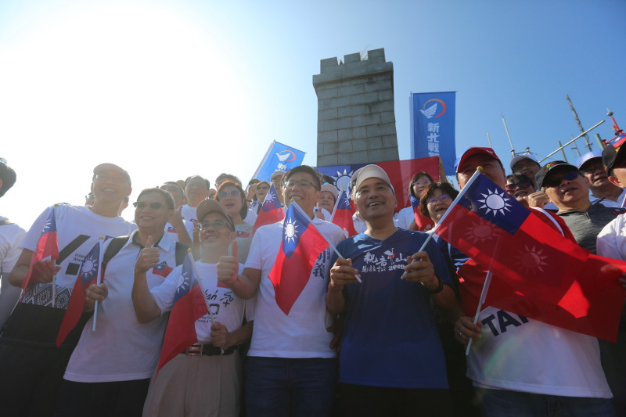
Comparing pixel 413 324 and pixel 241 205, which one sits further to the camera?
pixel 241 205

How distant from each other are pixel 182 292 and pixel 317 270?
1195 millimetres

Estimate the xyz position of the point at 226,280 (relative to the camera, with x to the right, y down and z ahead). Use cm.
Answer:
(-70, 58, 246)

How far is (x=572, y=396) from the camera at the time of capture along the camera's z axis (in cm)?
184

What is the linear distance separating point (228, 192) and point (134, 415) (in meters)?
2.71

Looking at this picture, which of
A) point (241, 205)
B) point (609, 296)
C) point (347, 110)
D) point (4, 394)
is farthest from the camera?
point (347, 110)

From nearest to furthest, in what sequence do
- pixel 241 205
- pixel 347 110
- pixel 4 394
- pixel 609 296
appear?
1. pixel 609 296
2. pixel 4 394
3. pixel 241 205
4. pixel 347 110

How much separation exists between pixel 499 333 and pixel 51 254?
3.86 metres

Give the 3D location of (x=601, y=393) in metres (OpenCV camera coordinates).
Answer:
(1.76, 1.12, 1.86)

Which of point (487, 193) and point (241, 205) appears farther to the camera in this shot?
point (241, 205)

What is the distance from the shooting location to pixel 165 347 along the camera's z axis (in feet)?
7.95

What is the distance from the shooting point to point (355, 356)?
2.13m

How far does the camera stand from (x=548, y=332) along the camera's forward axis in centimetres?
203

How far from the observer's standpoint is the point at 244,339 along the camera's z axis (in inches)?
106

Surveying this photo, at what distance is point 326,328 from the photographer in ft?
8.11

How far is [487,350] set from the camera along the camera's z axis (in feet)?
7.07

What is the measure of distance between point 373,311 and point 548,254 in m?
1.24

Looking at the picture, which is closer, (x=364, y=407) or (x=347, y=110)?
(x=364, y=407)

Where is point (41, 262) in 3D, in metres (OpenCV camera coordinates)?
(-2.49, 0.50, 2.81)

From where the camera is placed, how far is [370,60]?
9688 mm

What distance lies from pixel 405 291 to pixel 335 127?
7.65 m

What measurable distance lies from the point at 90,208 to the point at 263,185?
326 centimetres

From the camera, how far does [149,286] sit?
2.94 m
